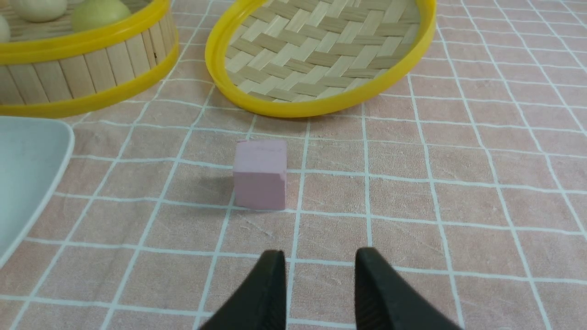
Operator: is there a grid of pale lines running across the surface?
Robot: yes, pale lines form a grid all over it.
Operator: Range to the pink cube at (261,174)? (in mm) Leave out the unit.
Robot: 262
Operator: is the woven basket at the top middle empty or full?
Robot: looks empty
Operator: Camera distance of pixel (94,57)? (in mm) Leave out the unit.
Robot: 345
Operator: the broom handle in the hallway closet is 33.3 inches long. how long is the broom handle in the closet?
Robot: it's 33.3 inches long.
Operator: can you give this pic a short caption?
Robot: small block and yellow-rimmed baskets on tiles
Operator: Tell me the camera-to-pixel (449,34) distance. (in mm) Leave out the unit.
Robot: 497
